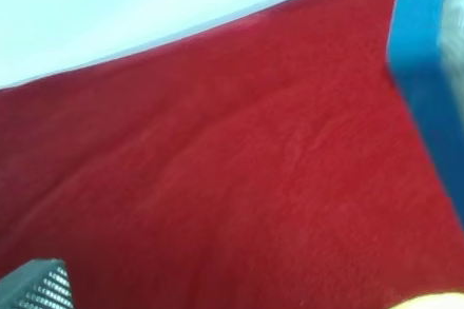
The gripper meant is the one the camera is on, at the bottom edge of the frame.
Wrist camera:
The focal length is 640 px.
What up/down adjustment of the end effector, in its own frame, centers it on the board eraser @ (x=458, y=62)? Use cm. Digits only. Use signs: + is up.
+2.7
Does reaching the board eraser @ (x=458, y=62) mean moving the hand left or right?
right
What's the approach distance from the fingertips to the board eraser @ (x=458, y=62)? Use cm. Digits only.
6.2
